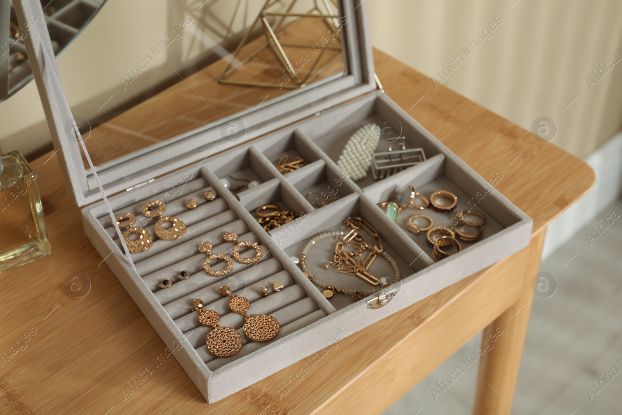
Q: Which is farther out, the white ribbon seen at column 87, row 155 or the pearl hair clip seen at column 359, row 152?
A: the pearl hair clip
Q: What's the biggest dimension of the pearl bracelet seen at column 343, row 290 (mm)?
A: about 74mm
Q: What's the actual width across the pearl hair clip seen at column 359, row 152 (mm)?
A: about 25mm
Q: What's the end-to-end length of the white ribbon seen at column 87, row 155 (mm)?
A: about 188mm
